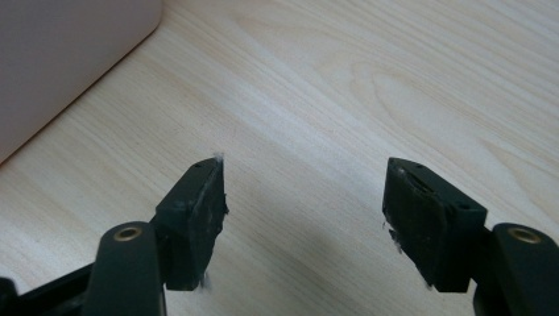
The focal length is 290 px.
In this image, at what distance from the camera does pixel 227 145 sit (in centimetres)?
14.2

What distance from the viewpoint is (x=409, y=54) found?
0.566 feet

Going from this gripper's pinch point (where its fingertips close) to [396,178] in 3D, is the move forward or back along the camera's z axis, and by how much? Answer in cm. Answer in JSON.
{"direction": "back", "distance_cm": 2.2}

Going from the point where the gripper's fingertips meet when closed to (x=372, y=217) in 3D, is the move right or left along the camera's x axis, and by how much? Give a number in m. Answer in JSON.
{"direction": "right", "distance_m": 0.035}

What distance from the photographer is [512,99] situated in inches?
6.59

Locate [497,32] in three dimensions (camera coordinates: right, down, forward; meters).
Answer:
(0.143, -0.082, 0.186)

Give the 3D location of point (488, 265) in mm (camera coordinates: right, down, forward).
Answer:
(47, 24, 64)

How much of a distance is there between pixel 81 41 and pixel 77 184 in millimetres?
64

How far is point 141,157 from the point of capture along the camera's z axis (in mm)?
136

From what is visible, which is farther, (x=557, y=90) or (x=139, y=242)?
(x=557, y=90)

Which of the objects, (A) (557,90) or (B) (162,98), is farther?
(A) (557,90)

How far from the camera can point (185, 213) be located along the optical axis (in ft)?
0.22

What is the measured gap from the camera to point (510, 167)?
15.1 centimetres

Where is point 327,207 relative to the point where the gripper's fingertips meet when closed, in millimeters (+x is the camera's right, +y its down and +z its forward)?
(14, 17, 23)

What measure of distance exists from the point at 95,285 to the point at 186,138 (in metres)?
0.10

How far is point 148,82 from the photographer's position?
0.15m

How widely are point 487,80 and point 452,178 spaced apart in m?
0.07

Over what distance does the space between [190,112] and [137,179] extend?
0.136ft

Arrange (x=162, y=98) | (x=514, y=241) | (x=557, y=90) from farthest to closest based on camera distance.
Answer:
1. (x=557, y=90)
2. (x=162, y=98)
3. (x=514, y=241)

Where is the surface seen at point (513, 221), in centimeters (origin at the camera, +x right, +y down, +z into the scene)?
(11.6, 3.2, 14.1)

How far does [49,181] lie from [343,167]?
0.14 meters

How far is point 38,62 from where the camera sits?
0.381ft

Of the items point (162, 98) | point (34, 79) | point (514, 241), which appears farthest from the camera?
point (162, 98)

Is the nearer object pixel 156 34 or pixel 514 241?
pixel 514 241

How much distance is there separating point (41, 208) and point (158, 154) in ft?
0.18

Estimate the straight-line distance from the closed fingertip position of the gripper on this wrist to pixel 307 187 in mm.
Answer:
27

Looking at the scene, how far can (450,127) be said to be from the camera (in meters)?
0.16
